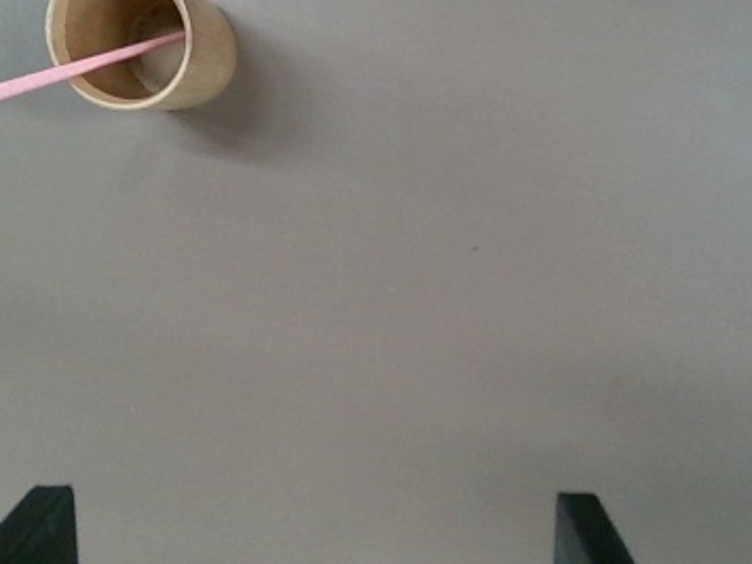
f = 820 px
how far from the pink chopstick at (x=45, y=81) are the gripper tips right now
Around 33.6 cm to the pink chopstick at (x=45, y=81).

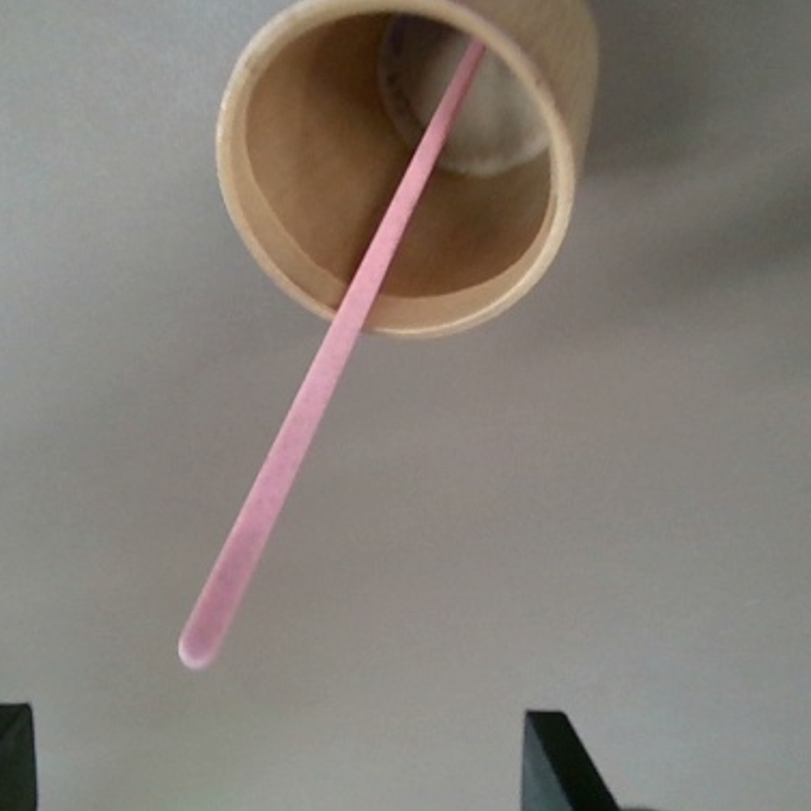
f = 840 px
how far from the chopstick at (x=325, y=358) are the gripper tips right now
Around 8.3 cm to the chopstick at (x=325, y=358).

